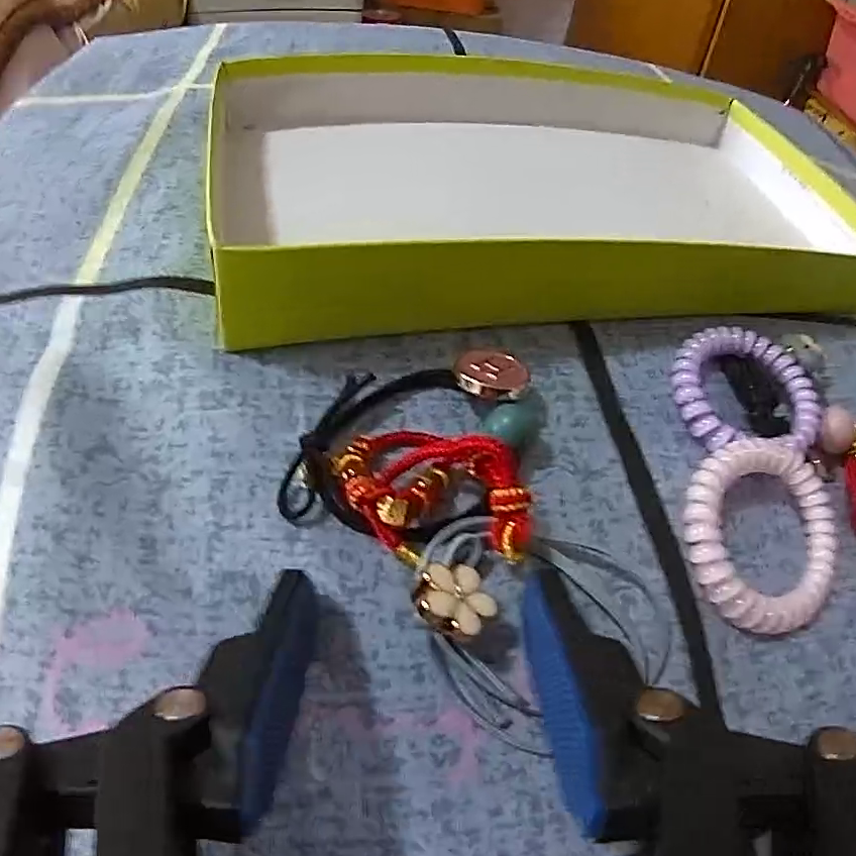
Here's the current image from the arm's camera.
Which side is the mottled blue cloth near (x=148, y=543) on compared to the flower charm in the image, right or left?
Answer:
left
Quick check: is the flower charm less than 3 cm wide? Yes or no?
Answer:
yes
